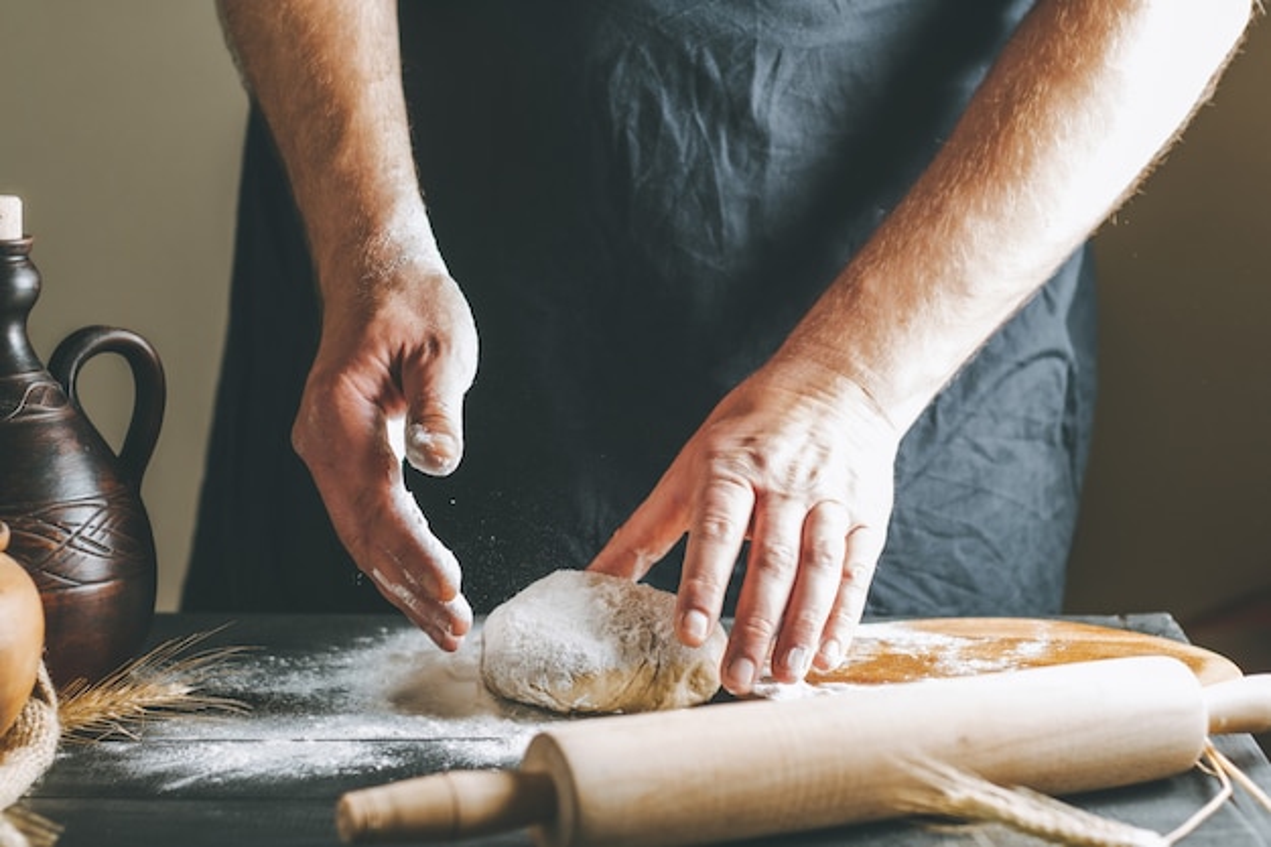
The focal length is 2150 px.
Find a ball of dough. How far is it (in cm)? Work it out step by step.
Pixel: (595, 648)
Opposite edges: (484, 634), (719, 661)
Size in pixels = sqrt((719 - 484)**2 + (661 - 634)**2) = 237 px
Physical size ~ 11.9 cm
Distance from the camera = focal length * physical size / size in pixels = 2150 * 11.9 / 237 = 108.0 cm
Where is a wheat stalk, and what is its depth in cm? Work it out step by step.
Pixel: (147, 691)
Opposite edges: (61, 720), (244, 650)
Size in pixels = sqrt((244 - 61)**2 + (720 - 650)**2) = 196 px
Physical size ~ 9.8 cm
Distance from the camera = focal length * physical size / size in pixels = 2150 * 9.8 / 196 = 107.5 cm
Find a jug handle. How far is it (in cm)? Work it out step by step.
Pixel: (141, 380)
Opposite edges: (86, 328), (153, 453)
Size in pixels = sqrt((153 - 86)**2 + (453 - 328)**2) = 142 px
Physical size ~ 7.3 cm
Distance from the camera = focal length * physical size / size in pixels = 2150 * 7.3 / 142 = 110.5 cm
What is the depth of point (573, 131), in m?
1.312
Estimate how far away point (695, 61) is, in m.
1.292
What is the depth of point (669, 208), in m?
1.306
